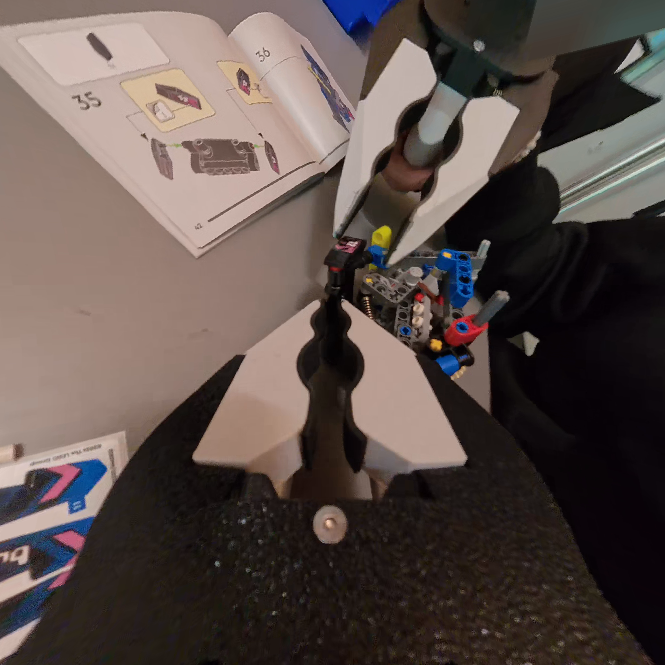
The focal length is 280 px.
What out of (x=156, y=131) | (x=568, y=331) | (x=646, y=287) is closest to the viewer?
(x=156, y=131)

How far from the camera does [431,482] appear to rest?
0.060 metres

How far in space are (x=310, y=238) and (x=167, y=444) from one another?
15.3cm

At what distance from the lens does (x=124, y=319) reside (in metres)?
0.107

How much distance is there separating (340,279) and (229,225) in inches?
2.67

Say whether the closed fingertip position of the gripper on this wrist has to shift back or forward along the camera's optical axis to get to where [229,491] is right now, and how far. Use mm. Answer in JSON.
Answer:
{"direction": "back", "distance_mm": 94}

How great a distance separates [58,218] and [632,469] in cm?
36.9

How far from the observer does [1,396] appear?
82 millimetres

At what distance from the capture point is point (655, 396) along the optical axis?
0.210 metres

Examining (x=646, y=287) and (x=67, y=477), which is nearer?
(x=67, y=477)

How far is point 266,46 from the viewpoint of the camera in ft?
0.635

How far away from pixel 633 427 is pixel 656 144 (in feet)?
13.179

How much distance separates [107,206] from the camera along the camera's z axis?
11.5 cm

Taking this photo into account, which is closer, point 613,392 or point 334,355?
point 334,355

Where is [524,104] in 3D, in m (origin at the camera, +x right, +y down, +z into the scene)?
(0.097, -0.115, 0.140)

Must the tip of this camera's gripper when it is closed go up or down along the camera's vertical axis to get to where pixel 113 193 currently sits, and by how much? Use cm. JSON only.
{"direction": "up", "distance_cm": 4.5}

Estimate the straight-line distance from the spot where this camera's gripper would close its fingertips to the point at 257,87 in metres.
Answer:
0.152

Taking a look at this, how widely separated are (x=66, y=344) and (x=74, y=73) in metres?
0.118

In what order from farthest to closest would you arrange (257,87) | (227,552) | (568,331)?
(568,331), (257,87), (227,552)

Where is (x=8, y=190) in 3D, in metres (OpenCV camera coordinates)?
(-0.112, -0.049, 0.097)

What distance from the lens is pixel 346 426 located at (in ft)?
0.257

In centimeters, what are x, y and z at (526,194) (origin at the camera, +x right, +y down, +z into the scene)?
(18.7, -13.4, 27.0)

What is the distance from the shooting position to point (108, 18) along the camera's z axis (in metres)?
0.129

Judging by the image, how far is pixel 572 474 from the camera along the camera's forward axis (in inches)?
9.02

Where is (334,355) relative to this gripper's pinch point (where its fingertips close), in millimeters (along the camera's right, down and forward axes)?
(1, 28, 10)

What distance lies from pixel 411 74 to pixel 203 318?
0.154 meters

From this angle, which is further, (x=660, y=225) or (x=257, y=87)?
(x=660, y=225)
